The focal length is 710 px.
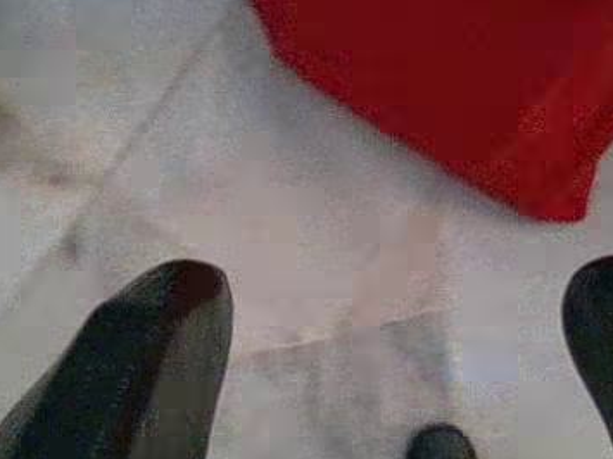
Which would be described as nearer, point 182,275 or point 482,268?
point 182,275

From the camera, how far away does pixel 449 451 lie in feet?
1.98

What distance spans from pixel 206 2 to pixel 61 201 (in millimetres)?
249

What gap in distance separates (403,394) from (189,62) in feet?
1.28

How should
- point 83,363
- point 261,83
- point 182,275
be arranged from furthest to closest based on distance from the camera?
point 261,83 > point 182,275 > point 83,363

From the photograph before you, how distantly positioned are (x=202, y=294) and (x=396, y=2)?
488 millimetres

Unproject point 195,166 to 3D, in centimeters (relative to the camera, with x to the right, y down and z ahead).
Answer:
(-10.9, -6.2, 70.0)

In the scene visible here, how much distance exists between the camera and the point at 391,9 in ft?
1.79

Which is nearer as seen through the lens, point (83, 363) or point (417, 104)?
point (83, 363)

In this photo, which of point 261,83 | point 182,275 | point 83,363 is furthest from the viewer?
point 261,83

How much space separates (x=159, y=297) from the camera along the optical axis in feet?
0.27

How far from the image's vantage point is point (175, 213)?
2.285ft

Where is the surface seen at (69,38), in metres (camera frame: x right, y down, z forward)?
(-0.245, -0.198, 0.742)

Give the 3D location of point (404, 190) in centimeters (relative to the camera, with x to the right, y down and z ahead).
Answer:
(9.4, -3.7, 66.1)

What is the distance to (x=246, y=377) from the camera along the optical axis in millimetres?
660

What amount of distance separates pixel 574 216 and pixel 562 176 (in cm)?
5.7

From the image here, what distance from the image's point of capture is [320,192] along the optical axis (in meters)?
0.68

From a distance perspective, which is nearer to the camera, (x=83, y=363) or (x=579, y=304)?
(x=83, y=363)

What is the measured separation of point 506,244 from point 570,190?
7.8cm

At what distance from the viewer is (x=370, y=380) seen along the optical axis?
64.2 centimetres

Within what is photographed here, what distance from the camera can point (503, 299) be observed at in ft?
2.08

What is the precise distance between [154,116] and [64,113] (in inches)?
3.74

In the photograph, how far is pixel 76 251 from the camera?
2.316ft
